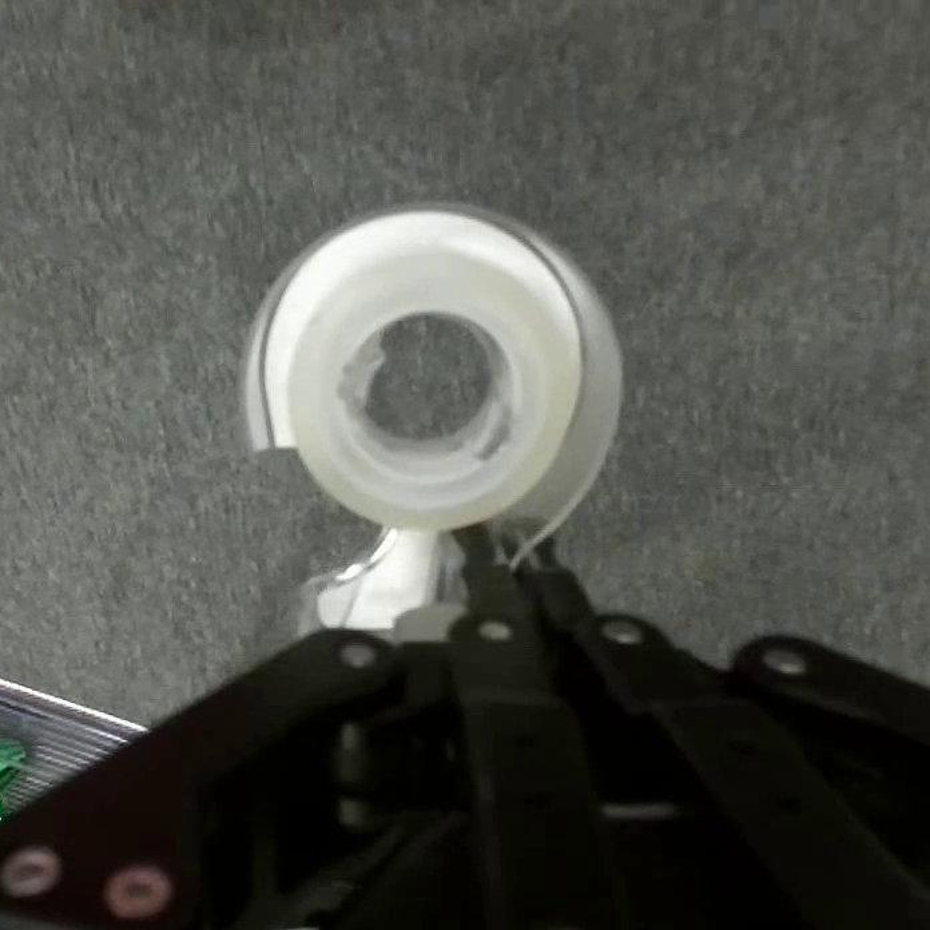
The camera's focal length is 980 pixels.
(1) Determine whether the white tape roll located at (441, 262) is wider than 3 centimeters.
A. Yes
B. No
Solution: A
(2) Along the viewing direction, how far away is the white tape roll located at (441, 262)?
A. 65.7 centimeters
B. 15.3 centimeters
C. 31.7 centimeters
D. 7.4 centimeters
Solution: B
